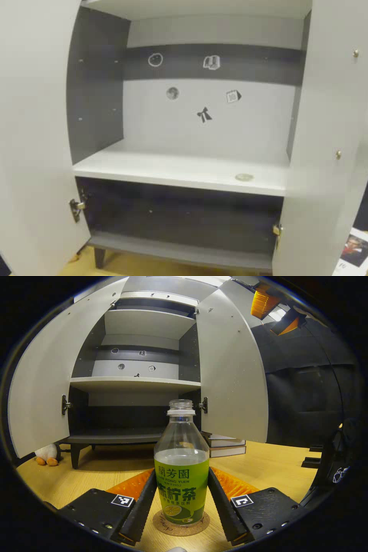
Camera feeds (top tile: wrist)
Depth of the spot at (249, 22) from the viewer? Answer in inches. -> It's 24.9 in away.
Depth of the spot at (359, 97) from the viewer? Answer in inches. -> It's 6.3 in away.
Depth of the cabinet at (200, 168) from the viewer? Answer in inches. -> It's 21.5 in away.
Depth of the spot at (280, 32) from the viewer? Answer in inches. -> It's 24.1 in away.
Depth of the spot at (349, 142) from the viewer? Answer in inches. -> It's 6.7 in away.
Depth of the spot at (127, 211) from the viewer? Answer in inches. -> It's 30.4 in away.
